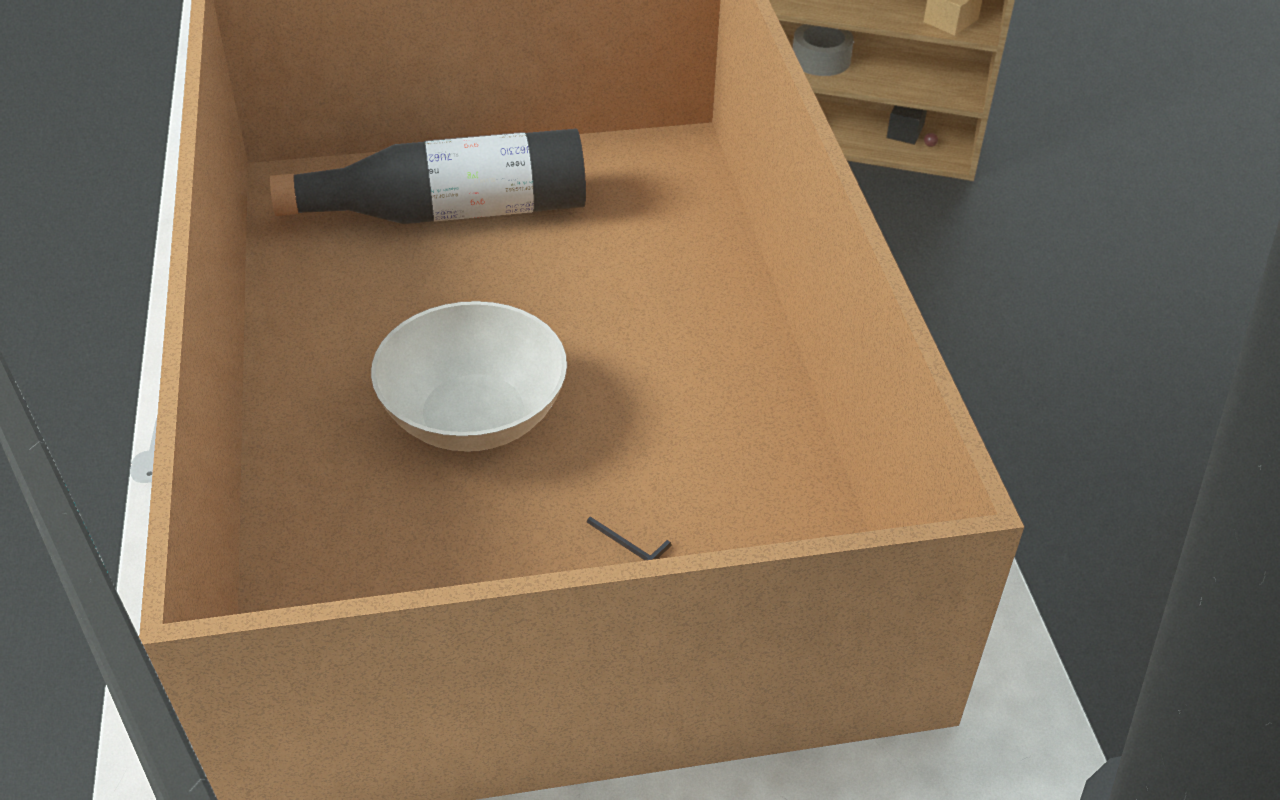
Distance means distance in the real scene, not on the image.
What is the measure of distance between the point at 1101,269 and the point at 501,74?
1.547 meters

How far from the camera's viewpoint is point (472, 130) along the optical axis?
3.773 feet

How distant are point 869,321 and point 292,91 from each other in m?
0.522

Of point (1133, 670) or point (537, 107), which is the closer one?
point (537, 107)

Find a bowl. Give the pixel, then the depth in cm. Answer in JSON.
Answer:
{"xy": [469, 374], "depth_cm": 95.9}

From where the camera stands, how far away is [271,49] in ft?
3.503

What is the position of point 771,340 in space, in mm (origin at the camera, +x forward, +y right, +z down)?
(996, 93, -42)

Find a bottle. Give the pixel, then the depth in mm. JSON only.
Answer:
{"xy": [446, 179], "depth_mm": 1043}

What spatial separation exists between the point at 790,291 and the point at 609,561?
0.257 metres

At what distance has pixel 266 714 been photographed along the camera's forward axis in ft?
2.152

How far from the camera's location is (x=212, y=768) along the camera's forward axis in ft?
2.227

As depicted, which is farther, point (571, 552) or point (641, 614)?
point (571, 552)

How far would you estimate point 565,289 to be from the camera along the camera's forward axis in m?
1.031

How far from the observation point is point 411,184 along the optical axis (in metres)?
1.039

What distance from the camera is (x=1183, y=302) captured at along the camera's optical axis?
2329 mm

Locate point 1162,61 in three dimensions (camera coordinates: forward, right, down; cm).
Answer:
(285.9, 105.6, -68.4)

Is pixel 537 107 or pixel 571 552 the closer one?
pixel 571 552

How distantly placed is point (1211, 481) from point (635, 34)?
2.750 feet

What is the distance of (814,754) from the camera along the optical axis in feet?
2.513
